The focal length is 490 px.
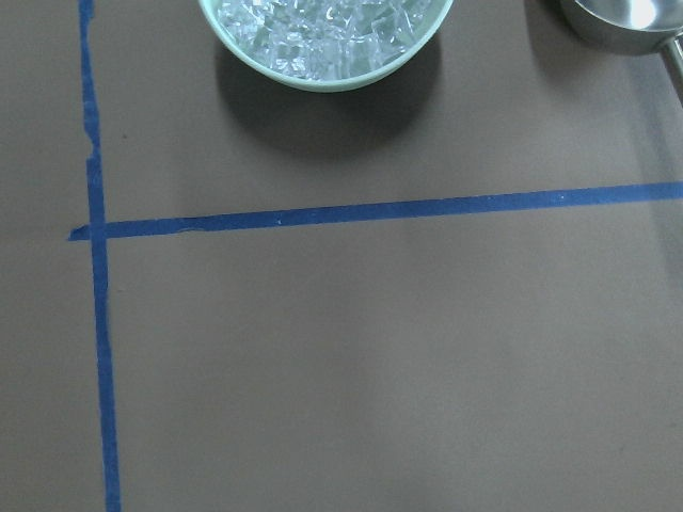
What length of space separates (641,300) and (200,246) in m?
0.266

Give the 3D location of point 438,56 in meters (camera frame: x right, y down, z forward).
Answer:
(0.057, -0.119, 0.296)

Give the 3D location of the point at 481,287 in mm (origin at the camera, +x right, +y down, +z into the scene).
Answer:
(83, 20, 295)

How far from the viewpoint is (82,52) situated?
12.04 inches

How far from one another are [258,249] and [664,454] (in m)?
0.270

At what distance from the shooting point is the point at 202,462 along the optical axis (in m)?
0.302

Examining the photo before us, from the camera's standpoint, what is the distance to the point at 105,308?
0.305 m

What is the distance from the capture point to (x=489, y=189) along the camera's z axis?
0.295m

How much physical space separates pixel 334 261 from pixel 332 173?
2.11 inches

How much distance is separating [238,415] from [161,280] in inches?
3.76

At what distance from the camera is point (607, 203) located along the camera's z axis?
291 millimetres

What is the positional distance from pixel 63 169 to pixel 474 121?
0.254 meters

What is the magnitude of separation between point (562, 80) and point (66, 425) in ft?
1.208

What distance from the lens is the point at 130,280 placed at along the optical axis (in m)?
0.304

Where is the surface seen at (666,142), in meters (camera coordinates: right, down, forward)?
(0.191, -0.066, 0.290)

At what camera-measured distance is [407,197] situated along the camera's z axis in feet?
0.974

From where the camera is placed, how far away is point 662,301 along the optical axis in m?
0.290

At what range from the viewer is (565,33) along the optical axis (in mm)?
293
